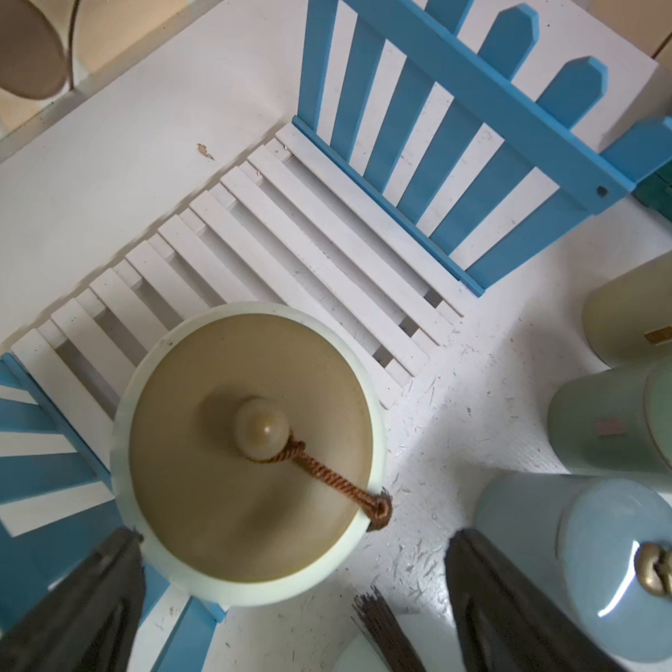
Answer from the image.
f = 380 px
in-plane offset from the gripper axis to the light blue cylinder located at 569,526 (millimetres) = right 139, down 81
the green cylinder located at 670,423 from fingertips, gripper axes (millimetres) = right 212, down 51, forward 106
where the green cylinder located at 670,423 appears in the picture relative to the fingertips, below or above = above
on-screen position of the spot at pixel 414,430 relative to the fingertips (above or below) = above
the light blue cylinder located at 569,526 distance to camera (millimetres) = 191
